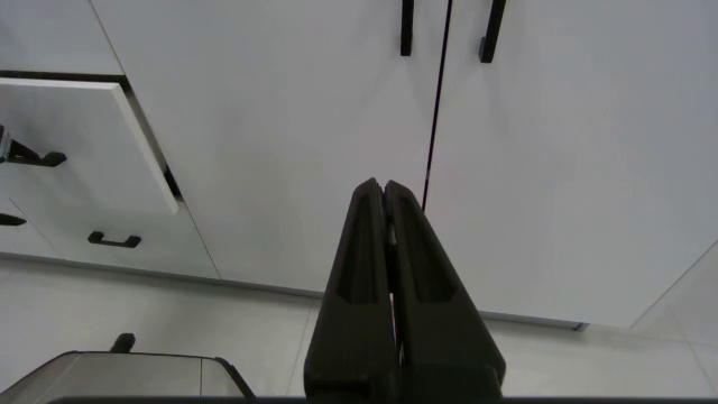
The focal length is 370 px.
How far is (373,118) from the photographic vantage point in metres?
0.420

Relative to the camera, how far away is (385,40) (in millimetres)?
359

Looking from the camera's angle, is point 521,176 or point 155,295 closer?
point 521,176

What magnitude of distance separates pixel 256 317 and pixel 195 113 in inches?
18.58

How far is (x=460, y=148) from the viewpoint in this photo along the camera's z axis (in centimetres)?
42.6

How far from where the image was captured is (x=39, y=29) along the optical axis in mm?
424

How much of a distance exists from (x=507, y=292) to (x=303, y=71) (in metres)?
0.459

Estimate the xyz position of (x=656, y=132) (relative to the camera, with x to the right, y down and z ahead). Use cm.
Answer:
(30.2, -7.1, 37.1)

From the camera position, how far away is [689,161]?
1.264 ft

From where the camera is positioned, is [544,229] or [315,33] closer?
[315,33]

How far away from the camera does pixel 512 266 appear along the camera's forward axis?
54.8cm

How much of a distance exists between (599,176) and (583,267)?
0.168 meters

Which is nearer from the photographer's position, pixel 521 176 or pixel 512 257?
pixel 521 176

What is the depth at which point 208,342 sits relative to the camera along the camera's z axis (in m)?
0.742

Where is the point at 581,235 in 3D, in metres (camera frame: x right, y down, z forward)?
(0.292, 0.043, 0.481)

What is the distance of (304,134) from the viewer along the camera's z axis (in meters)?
0.452

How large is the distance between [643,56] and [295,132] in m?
0.358

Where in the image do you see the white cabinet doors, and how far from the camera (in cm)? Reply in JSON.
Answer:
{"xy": [336, 124], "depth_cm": 43.4}
